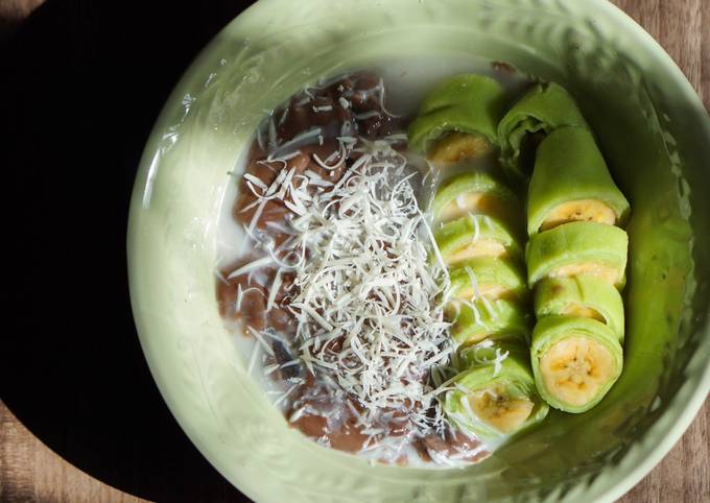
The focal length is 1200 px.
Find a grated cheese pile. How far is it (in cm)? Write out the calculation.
Location: (363, 285)
Edge pixels: (338, 139), (411, 433)
Size in pixels = √((411 − 338)² + (433 − 139)²) = 303 px
Physical size ≈ 12.4 cm
Depth = focal length × physical size / size in pixels = 1200 × 12.4 / 303 = 49.1 cm
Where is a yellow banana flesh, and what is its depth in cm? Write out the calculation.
Location: (580, 213)
Edge pixels: (545, 218), (613, 210)
Size in pixels = √((613 − 545)² + (218 − 210)²) = 68 px
Physical size ≈ 2.8 cm
Depth = focal length × physical size / size in pixels = 1200 × 2.8 / 68 = 49.4 cm
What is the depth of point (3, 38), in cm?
51.0
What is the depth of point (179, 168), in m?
0.476
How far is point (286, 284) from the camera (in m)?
0.492
